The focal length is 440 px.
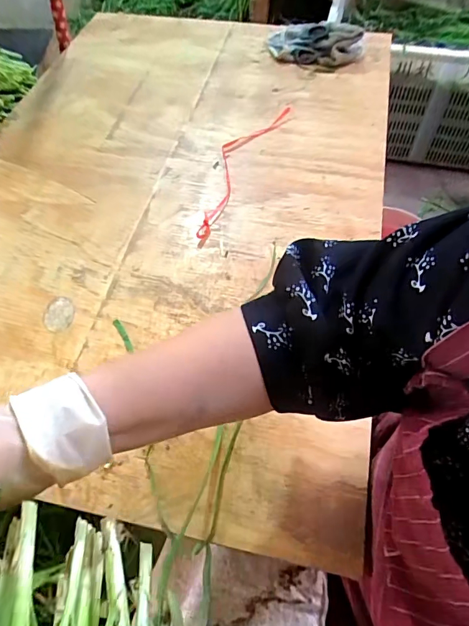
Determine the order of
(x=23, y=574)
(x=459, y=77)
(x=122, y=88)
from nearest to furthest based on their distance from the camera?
(x=23, y=574)
(x=122, y=88)
(x=459, y=77)

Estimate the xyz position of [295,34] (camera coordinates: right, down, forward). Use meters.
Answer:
(0.120, -0.551, 0.862)

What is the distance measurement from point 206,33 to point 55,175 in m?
0.47

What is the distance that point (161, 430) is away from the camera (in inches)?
10.55

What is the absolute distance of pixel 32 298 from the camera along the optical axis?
20.02 inches

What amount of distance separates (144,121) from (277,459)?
1.878 feet

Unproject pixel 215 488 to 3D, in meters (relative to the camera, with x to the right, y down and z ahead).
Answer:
(-0.017, 0.157, 0.388)

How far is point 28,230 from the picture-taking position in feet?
1.88

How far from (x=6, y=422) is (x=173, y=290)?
313 millimetres

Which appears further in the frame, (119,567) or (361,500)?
(361,500)

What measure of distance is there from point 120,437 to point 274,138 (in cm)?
57.3

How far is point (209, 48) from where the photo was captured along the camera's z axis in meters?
0.85

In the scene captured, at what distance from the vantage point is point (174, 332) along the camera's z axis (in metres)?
0.48

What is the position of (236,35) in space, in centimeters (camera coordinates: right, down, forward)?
(0.4, -56.3, 88.2)

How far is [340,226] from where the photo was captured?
0.57 m

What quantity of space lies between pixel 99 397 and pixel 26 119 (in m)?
0.67

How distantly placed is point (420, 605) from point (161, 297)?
14.53 inches

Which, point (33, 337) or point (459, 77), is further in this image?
point (459, 77)

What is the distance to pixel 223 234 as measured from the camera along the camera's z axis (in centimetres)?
56.1

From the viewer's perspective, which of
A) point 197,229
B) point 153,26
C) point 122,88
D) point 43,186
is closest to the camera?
point 197,229

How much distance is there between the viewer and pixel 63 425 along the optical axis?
22.0 cm

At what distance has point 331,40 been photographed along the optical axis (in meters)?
0.82
